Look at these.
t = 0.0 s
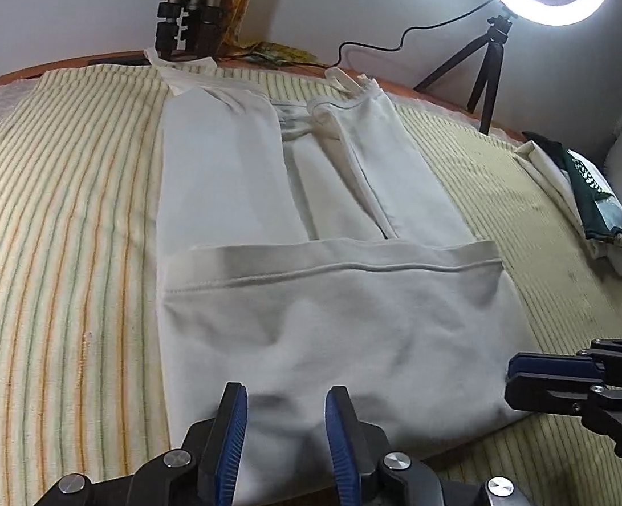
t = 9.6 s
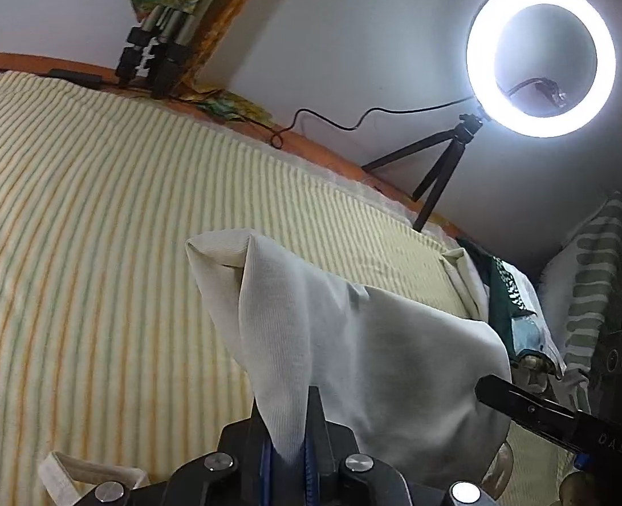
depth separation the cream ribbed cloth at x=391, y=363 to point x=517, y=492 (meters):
0.12
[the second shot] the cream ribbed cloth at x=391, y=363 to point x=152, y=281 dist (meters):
0.15
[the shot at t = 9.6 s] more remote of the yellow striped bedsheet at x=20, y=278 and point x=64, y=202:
point x=64, y=202
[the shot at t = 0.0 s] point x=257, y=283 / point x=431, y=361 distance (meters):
0.09
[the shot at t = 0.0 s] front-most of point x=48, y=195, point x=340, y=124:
point x=48, y=195
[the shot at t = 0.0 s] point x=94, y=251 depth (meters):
0.16
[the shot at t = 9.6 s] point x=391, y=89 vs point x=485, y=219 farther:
point x=485, y=219
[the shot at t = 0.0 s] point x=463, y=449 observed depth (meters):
0.14
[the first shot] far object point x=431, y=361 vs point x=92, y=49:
point x=92, y=49
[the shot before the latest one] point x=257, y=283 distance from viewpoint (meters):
0.16
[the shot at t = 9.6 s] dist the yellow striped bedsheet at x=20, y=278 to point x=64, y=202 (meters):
0.07
